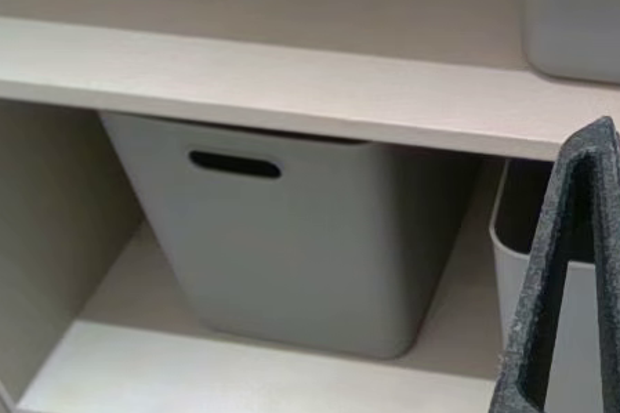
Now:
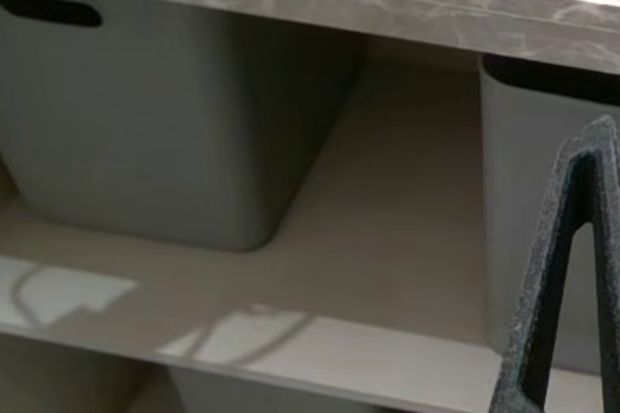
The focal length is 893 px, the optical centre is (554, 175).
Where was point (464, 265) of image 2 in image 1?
[493, 0]
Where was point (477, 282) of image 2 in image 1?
[510, 13]
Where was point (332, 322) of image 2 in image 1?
[322, 59]
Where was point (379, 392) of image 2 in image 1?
[385, 128]
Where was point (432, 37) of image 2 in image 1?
out of view
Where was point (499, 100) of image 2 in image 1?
out of view
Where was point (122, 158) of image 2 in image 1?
out of view
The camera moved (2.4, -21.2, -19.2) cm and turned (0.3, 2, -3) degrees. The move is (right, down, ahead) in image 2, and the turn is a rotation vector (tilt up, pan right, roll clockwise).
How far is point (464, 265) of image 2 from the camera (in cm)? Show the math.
In image 1: (493, 0)
Lens distortion: small
With the camera's turn undone = (493, 0) rotated by (-0.3, -2, 3) degrees = (471, 1)
Shift in y = 1 - 265 = -264 px
Pixels from centre = 1 - 175 = -174 px
Depth = (focal length * move down - pixels from centre * move ahead) / shift = (893 * (-21.2) - (-174) * (-19.2)) / (-264) = (-18931.6 - 3340.8) / (-264) = -22272.4 / (-264) = 84.4 cm
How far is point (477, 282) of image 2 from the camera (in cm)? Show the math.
In image 1: (510, 13)
Lens distortion: small
With the camera's turn undone = (510, 13) rotated by (-0.3, -2, 3) degrees = (487, 15)
Shift in y = 15 - 282 = -267 px
Pixels from centre = 15 - 175 = -160 px
Depth = (focal length * move down - pixels from centre * move ahead) / shift = (893 * (-21.2) - (-160) * (-19.2)) / (-267) = (-18931.6 - 3072) / (-267) = -22003.6 / (-267) = 82.4 cm
